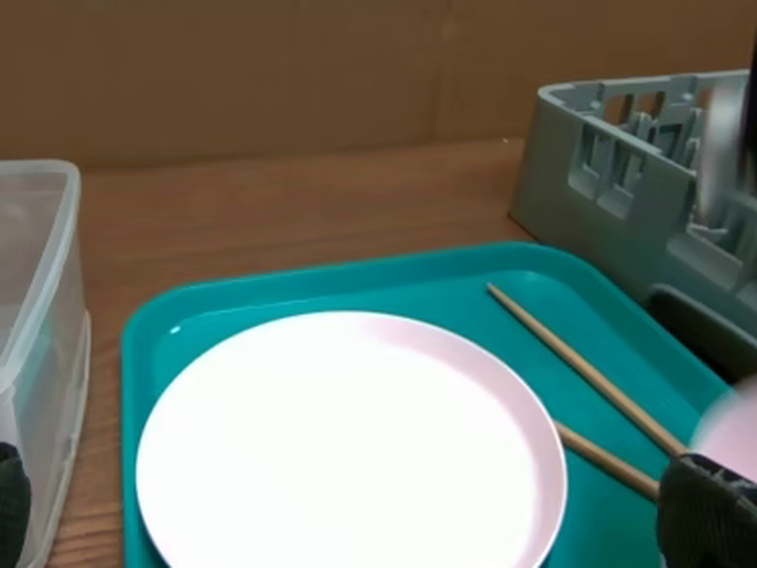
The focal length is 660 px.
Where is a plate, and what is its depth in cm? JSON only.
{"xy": [352, 465], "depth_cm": 30.3}
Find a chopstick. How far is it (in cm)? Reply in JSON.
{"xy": [603, 386], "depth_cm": 35.5}
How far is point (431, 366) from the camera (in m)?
0.35
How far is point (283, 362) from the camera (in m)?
0.35
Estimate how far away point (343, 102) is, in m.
0.62
